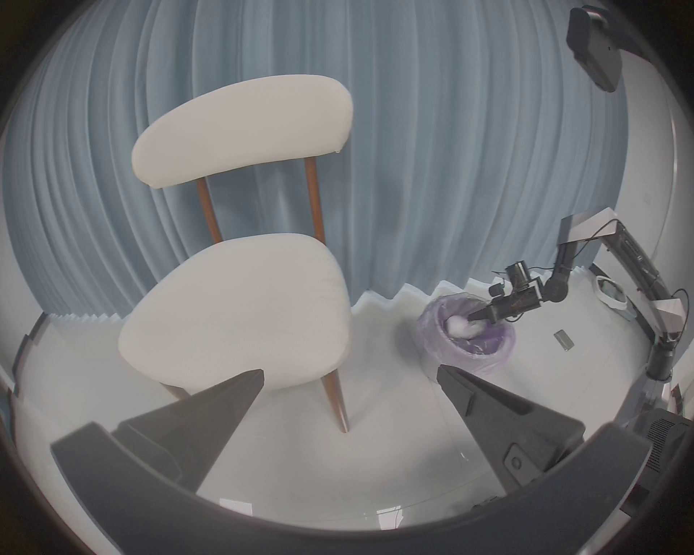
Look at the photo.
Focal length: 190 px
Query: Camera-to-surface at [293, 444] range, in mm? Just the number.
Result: 404
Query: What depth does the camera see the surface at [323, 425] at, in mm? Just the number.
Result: 454
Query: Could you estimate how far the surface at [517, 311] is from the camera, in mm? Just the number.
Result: 361
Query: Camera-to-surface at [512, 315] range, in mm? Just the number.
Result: 377
